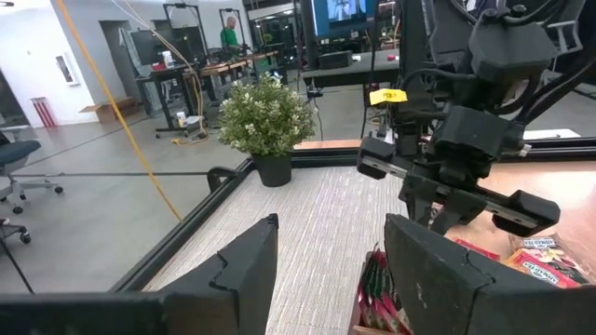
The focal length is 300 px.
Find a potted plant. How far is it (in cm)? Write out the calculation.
Pixel: (265, 117)
Endpoints: (231, 90), (291, 150)
Apparent span = √((291 - 231)² + (150 - 90)²) = 85 px
Real span ≈ 16.1 cm
Distance = focal length · real span / apparent span = 300 · 16.1 / 85 = 56.8 cm
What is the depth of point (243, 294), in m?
0.065
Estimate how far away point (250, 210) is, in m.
0.556
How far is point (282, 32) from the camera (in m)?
5.025
